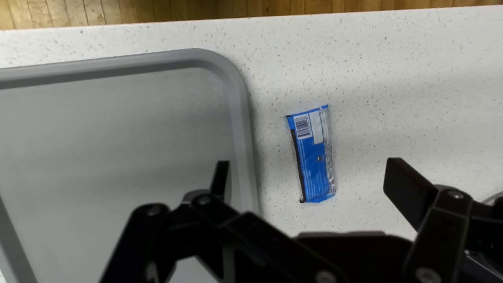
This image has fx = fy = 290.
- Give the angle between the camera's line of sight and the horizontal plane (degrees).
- 69°
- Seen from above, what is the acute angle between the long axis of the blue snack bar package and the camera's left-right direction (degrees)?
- 79°
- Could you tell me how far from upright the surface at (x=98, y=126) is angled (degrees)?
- 90°
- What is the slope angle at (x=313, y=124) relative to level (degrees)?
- 9°
